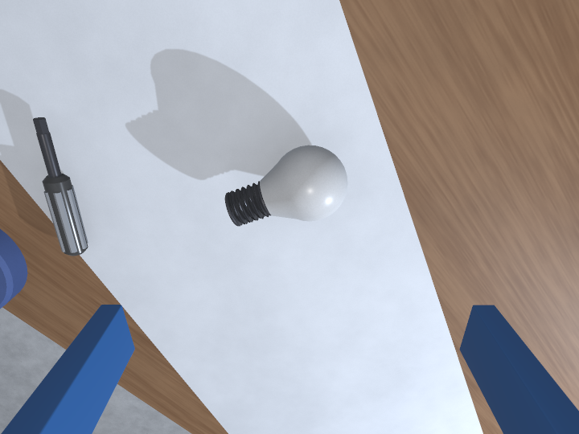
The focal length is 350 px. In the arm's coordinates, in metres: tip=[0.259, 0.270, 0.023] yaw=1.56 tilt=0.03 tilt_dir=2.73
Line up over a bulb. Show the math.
Bulb: at (293, 189)
Where the gripper would land: (292, 193)
Gap right in the picture ≈ 0.000 m
Gap up in the picture ≈ 0.003 m
Picture right, in the arm's axes = (cos(yaw), sin(yaw)) = (cos(1.56), sin(1.56)) = (0.011, 1.000)
Picture up, in the arm's axes = (-sin(yaw), cos(yaw)) = (-1.000, 0.011)
Move = gap right × picture right + gap up × picture up = 0.000 × (0.011, 1.000) + 0.003 × (-1.000, 0.011) = (-0.003, 0.000) m
New position = tip + move = (0.259, 0.270) + (-0.003, 0.000) = (0.256, 0.270) m
Length of the move = √((-0.003)² + 0.000²) = 0.003 m
Lined up to begin with (within 0.02 m)? 0.003 < 0.02, so yes
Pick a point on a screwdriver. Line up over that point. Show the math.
Screwdriver: at (60, 197)
Where the gripper would land: (292, 193)
Gap right in the picture ≈ -0.166 m
Gap up in the picture ≈ -0.014 m
Picture right, in the arm's axes = (cos(yaw), sin(yaw)) = (cos(1.56), sin(1.56)) = (0.011, 1.000)
Picture up, in the arm's axes = (-sin(yaw), cos(yaw)) = (-1.000, 0.011)
Move = gap right × picture right + gap up × picture up = -0.166 × (0.011, 1.000) + (-0.014) × (-1.000, 0.011) = (0.012, -0.166) m
New position = tip + move = (0.259, 0.270) + (0.012, -0.166) = (0.271, 0.104) m
Length of the move = √(0.012² + (-0.166)²) = 0.166 m
Lined up to begin with (within 0.02 m)? 0.166 ≥ 0.02, so no
